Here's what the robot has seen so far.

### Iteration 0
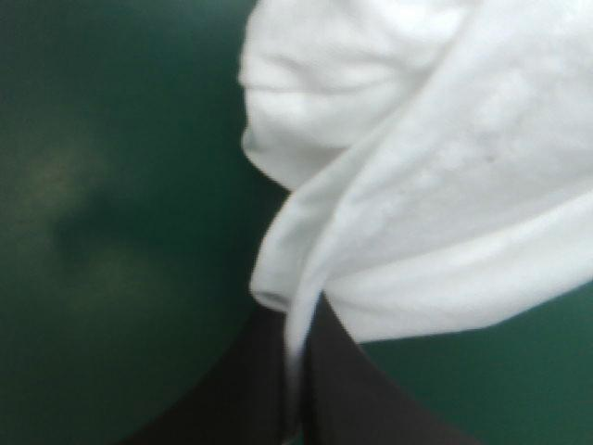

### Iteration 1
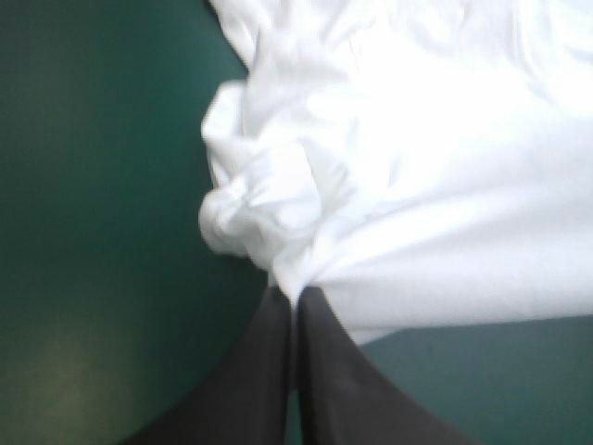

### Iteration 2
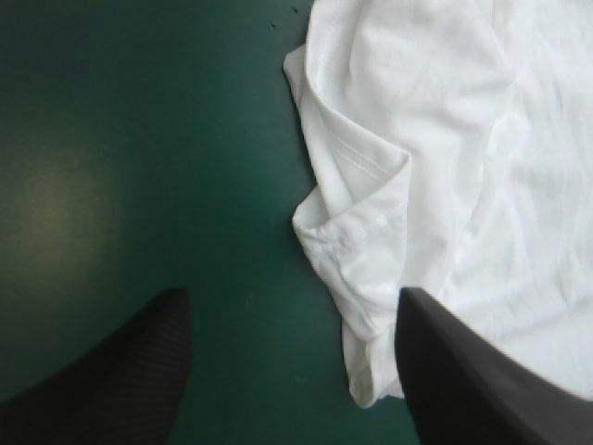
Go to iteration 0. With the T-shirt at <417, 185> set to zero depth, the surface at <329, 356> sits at -3.1cm.
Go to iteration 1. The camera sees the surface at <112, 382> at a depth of 23.3cm.
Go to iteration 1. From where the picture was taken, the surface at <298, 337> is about 10.2cm away.
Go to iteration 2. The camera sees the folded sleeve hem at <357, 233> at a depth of 20.4cm.
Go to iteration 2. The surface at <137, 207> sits 21.8cm from the camera.
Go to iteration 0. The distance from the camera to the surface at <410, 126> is 10.9cm.
